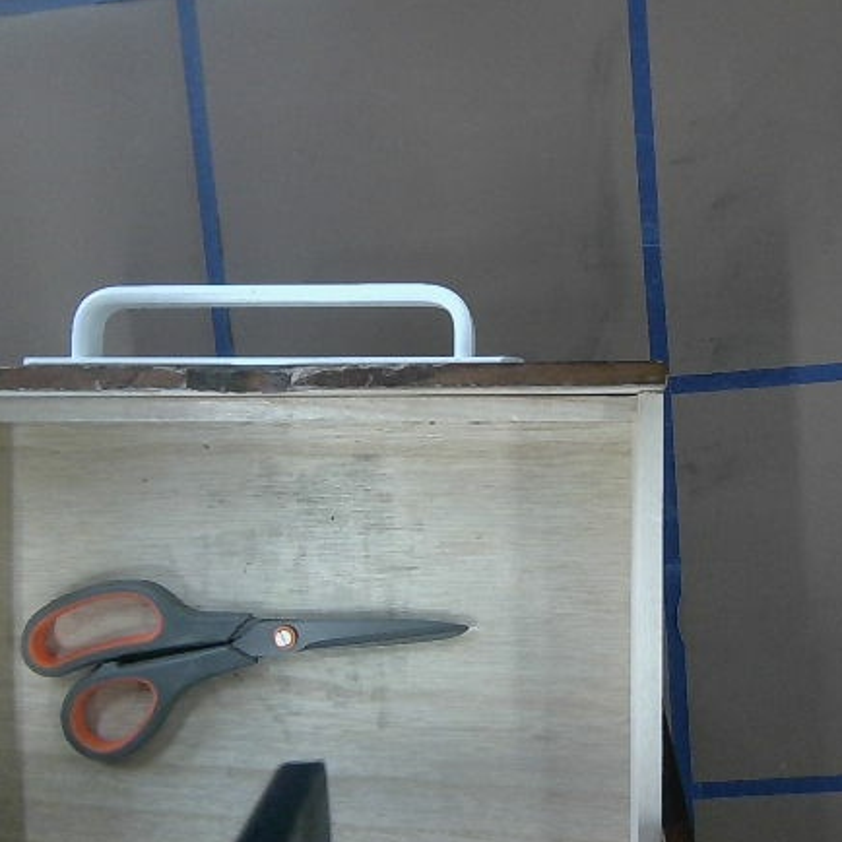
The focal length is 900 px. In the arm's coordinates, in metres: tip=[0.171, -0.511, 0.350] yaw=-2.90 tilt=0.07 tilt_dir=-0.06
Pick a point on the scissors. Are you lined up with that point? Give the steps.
Scissors: at (148, 645)
Where the gripper would land: (595, 539)
Offset right in the image ≈ -0.198 m
Offset up in the image ≈ -0.042 m
Image right, in the arm's axes = (cos(yaw), sin(yaw)) = (cos(-2.90), sin(-2.90)) = (-0.971, -0.239)
Image up, in the arm's axes = (-sin(yaw), cos(yaw)) = (0.239, -0.971)
Move = offset right * image right + offset up * image up = -0.198 * (-0.971, -0.239) + (-0.042) * (0.239, -0.971) = (0.182, 0.088) m
New position = tip + move = (0.171, -0.511) + (0.182, 0.088) = (0.353, -0.423) m
Distance to move = sqrt(0.182^2 + 0.088^2) = 0.202 m
Lined up (within 0.02 m)? 0.202 >= 0.02, so no
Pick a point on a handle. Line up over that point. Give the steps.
Handle: at (119, 619)
Where the gripper would land: (595, 539)
Offset right in the image ≈ -0.214 m
Offset up in the image ≈ -0.032 m
Image right, in the arm's axes = (cos(yaw), sin(yaw)) = (cos(-2.90), sin(-2.90)) = (-0.971, -0.239)
Image up, in the arm's axes = (-sin(yaw), cos(yaw)) = (0.239, -0.971)
Move = offset right * image right + offset up * image up = -0.214 * (-0.971, -0.239) + (-0.032) * (0.239, -0.971) = (0.200, 0.082) m
New position = tip + move = (0.171, -0.511) + (0.200, 0.082) = (0.371, -0.429) m
Distance to move = sqrt(0.200^2 + 0.082^2) = 0.216 m
Lined up before moving (within 0.02 m)? 0.216 >= 0.02, so no
